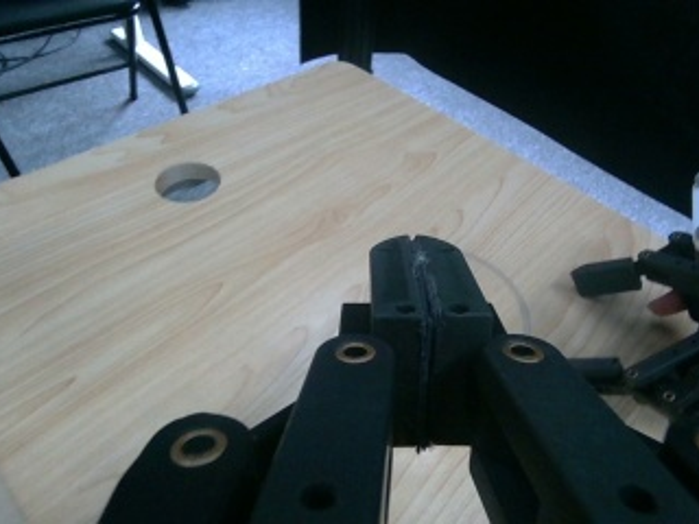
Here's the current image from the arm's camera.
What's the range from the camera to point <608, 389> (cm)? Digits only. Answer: 25.3
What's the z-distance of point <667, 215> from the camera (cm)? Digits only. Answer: 124.2
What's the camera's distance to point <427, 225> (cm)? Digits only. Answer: 36.9
